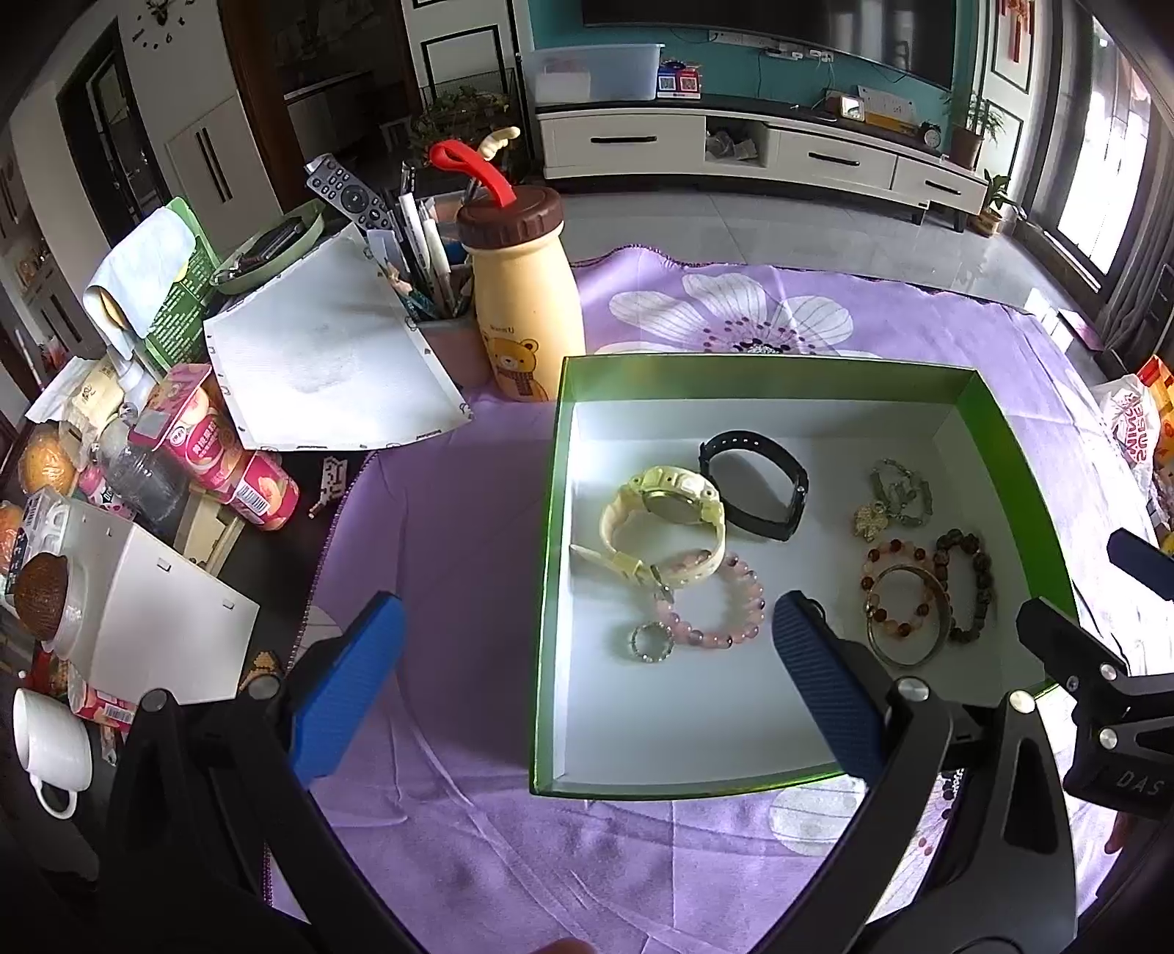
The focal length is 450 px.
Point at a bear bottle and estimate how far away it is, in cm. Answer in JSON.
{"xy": [523, 282], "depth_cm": 24.4}
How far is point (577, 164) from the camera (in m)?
1.40
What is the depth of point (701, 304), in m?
0.37
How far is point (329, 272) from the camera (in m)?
0.28
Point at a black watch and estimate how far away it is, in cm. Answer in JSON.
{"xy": [752, 442], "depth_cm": 25.9}
